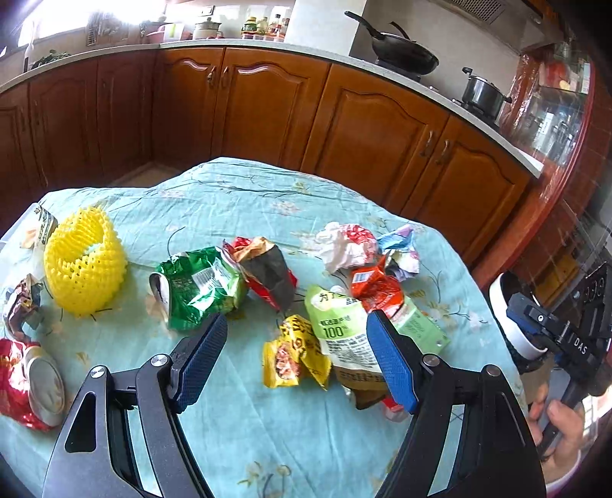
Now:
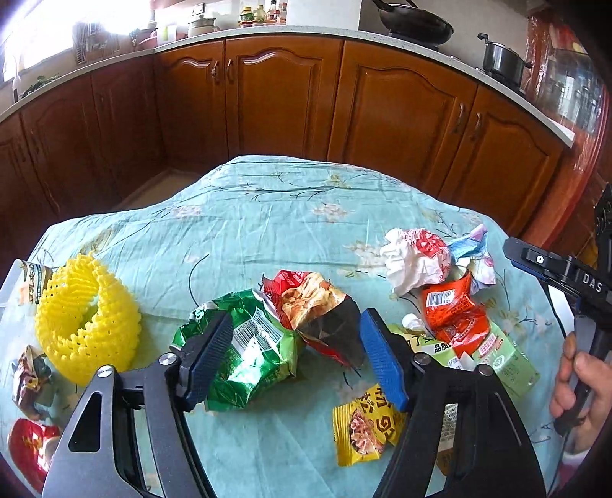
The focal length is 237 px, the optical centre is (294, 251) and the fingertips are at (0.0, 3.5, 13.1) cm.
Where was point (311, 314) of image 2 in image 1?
[250, 254]
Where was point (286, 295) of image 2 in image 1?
[238, 248]
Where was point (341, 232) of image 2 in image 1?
[291, 223]
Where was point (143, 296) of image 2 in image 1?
[130, 250]
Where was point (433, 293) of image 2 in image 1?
[359, 273]
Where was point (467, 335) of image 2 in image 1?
[384, 305]
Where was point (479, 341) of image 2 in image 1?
[394, 310]
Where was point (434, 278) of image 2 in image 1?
[359, 260]
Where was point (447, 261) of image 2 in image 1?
[372, 249]
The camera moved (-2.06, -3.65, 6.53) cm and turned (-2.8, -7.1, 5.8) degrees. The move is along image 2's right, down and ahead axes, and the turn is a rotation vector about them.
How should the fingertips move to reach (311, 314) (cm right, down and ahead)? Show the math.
Match in image 1: (250, 254)
Lens distortion: small
With the camera's turn undone = (250, 254) rotated by (2.8, 7.1, -5.8) degrees = (280, 245)
Shift in y = 245 - 314 = -69 px
Pixels from centre = 245 - 251 = -6 px
Depth = (focal length × move down - pixels from centre × move ahead) / shift = (237 × (-3.65) - (-6) × 6.53) / (-69) = (-865.05 - (-39.18)) / (-69) = -825.87 / (-69) = 12.0 cm
Right of the camera = (x - centre x) × depth / focal length = (311 - 294) × 12.0 / 237 = 0.9 cm
Down from the camera = (y - centre y) × depth / focal length = (314 - 251) × 12.0 / 237 = 3.2 cm
From the fingertips = (right, down, depth) - fingertips = (0.9, 3.2, 12.0) - (0.0, 3.5, 13.1) = (0.9, -0.3, -1.1) cm
Would closing now pinch that exact spot? yes
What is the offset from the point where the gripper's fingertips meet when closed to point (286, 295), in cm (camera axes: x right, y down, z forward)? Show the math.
Match in image 1: (238, 248)
Lens distortion: small
With the camera's turn undone = (238, 248) rotated by (2.8, 7.1, -5.8) degrees = (268, 241)
Shift in y = 241 - 295 = -54 px
Pixels from centre = 241 - 251 = -10 px
Depth = (focal length × move down - pixels from centre × move ahead) / shift = (237 × (-3.65) - (-10) × 6.53) / (-54) = (-865.05 - (-65.3)) / (-54) = -799.75 / (-54) = 14.8 cm
Right of the camera = (x - centre x) × depth / focal length = (286 - 294) × 14.8 / 237 = -0.5 cm
Down from the camera = (y - centre y) × depth / focal length = (295 - 251) × 14.8 / 237 = 2.7 cm
From the fingertips = (right, down, depth) - fingertips = (-0.5, 2.7, 14.8) - (0.0, 3.5, 13.1) = (-0.5, -0.8, 1.7) cm
Would closing now pinch that exact spot? no
